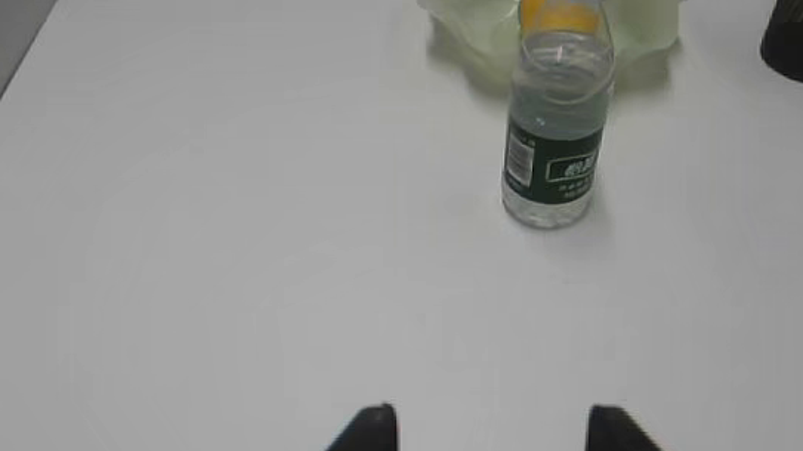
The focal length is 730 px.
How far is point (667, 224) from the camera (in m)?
0.478
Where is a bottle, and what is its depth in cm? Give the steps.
Position in the image: (564, 76)
Opposite edges: (514, 77), (609, 91)
Size in pixels = √((609 − 514)² + (91 − 77)²) = 96 px
Actual size ≈ 5.3 cm
Distance from the camera = focal length × actual size / size in pixels = 730 × 5.3 / 96 = 40.3 cm
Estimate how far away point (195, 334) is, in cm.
41.1
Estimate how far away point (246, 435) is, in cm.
37.2
